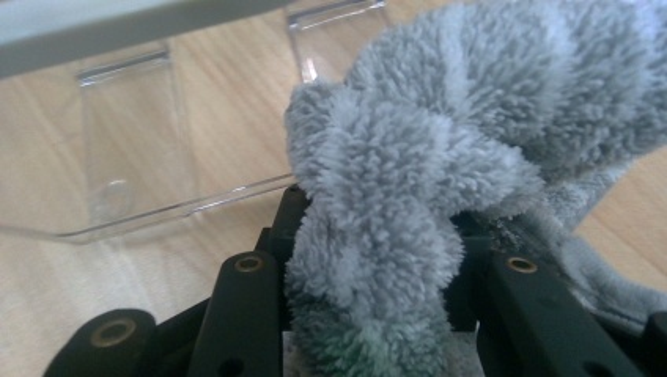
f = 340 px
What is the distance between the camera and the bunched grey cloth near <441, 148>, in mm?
68 mm

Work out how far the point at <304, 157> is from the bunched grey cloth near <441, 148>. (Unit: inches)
1.1 in

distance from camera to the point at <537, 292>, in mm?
63 mm

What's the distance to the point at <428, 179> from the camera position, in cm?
6.8 cm

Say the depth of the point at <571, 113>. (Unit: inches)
2.7 in

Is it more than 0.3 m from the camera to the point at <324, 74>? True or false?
False

